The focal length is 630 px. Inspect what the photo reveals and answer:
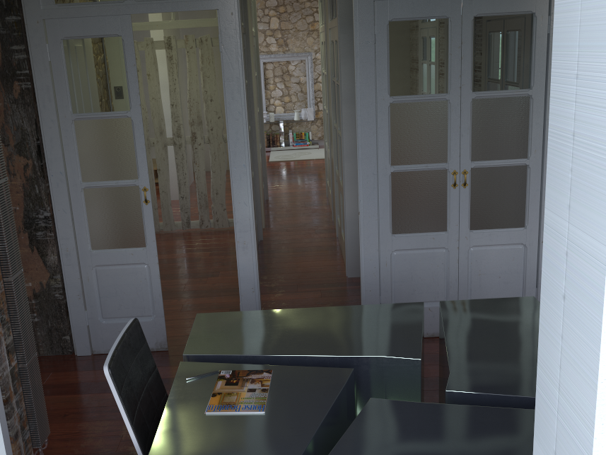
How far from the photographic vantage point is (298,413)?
2299 millimetres

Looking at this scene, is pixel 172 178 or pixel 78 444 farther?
pixel 172 178

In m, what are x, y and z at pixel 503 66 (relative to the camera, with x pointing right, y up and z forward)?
(1.21, 0.97, 3.78)

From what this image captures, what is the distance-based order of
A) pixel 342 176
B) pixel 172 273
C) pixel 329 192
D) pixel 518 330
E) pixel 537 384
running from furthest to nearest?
1. pixel 329 192
2. pixel 172 273
3. pixel 342 176
4. pixel 518 330
5. pixel 537 384

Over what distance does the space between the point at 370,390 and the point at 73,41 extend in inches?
104

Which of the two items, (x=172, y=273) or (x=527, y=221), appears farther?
(x=172, y=273)

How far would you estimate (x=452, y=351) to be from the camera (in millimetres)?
2693

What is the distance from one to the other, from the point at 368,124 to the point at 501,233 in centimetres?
113

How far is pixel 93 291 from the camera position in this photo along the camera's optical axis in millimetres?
4114

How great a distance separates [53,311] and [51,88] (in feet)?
4.83

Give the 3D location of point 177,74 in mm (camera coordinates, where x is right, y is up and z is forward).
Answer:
(-1324, 1606, 6503)

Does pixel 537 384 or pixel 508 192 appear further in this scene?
pixel 508 192

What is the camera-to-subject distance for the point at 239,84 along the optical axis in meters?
3.75

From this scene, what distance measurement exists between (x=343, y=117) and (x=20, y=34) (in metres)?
2.43

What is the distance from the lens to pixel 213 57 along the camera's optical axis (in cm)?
646

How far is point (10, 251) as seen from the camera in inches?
100

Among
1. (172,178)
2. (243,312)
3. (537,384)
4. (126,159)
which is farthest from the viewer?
(172,178)

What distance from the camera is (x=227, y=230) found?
6953 mm

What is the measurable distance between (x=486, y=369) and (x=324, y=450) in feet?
2.43

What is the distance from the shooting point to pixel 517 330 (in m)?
2.85

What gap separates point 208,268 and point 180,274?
0.86 ft

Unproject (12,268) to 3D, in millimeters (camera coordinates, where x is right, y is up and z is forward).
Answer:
(-1200, -169, 2570)

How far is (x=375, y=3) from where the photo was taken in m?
3.64
